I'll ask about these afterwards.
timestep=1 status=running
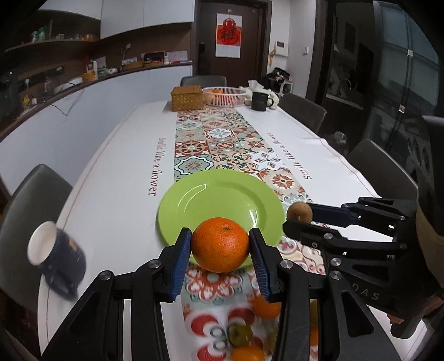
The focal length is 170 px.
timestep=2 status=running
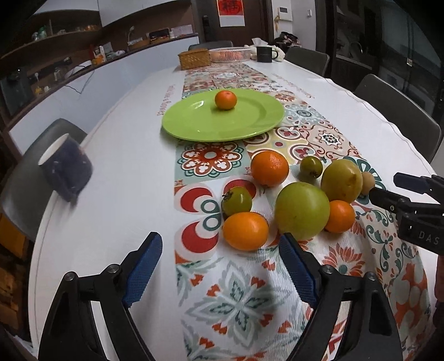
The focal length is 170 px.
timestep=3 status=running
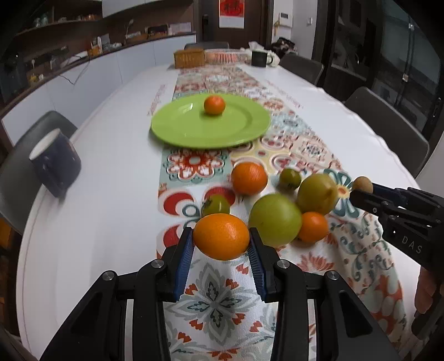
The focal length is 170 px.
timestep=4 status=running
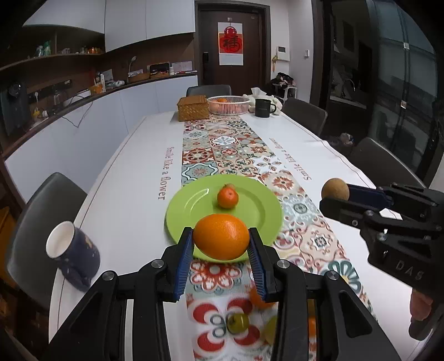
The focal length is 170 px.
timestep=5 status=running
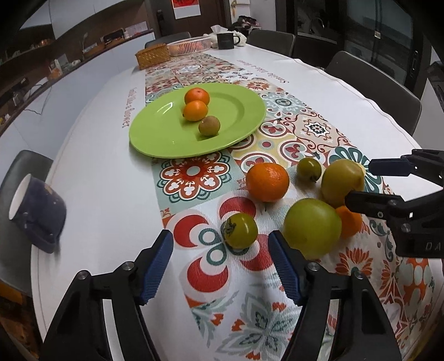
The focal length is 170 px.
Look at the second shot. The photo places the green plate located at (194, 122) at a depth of 0.283 m.
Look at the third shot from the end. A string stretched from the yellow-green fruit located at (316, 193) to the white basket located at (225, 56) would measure 0.910 m.
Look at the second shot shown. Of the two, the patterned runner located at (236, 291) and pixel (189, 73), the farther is pixel (189, 73).
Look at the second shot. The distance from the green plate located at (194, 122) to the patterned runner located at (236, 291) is 0.265 m.
